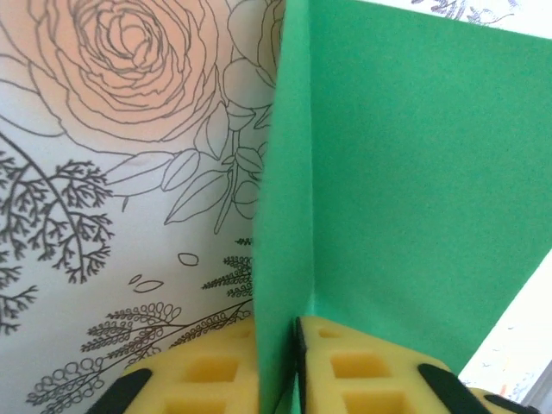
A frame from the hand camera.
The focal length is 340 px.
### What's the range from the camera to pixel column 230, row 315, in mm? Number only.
89

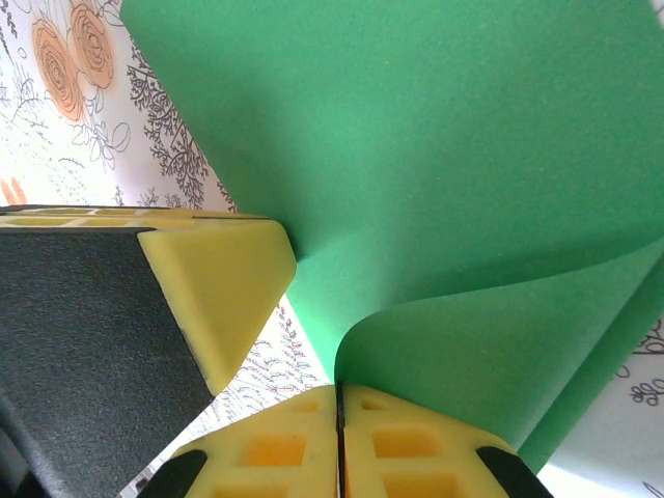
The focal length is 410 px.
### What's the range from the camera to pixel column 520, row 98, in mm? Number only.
60

